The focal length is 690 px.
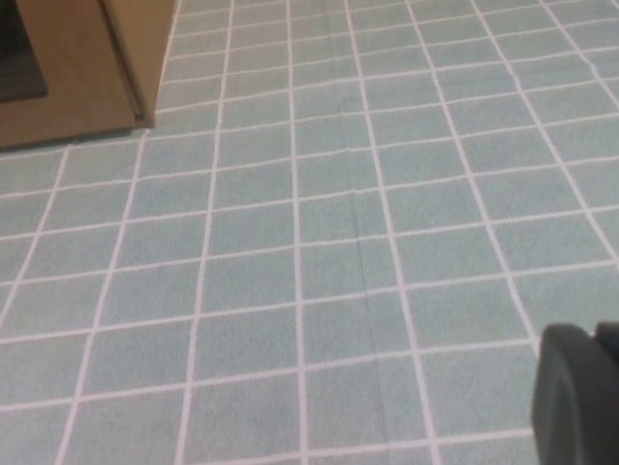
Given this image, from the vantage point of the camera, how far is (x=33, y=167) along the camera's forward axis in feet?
1.290

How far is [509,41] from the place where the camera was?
452 mm

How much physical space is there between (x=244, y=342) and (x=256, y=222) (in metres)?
0.076

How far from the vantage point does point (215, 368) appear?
0.270 m

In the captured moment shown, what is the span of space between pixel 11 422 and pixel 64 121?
195 millimetres

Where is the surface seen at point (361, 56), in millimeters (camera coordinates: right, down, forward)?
(34, -116, 459)

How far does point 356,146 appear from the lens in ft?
1.235

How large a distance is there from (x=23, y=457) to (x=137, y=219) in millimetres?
134

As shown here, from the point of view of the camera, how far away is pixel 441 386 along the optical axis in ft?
0.817

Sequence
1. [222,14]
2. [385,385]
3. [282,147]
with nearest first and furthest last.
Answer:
[385,385]
[282,147]
[222,14]

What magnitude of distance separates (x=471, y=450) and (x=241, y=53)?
0.337m

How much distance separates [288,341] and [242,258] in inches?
2.22

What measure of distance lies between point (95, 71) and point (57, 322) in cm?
15.2

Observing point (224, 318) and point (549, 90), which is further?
point (549, 90)

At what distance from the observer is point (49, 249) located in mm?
336

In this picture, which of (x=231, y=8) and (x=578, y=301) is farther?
(x=231, y=8)

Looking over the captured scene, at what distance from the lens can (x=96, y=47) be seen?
373 mm

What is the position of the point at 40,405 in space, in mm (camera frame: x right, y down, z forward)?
(-101, 65, 264)

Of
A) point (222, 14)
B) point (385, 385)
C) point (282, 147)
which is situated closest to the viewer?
point (385, 385)

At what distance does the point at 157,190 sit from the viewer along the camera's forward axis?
36.5 centimetres

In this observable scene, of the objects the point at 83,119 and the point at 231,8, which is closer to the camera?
the point at 83,119

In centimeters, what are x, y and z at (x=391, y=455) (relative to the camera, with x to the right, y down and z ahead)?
(2.7, 7.5, 23.1)

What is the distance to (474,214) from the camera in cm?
32.1
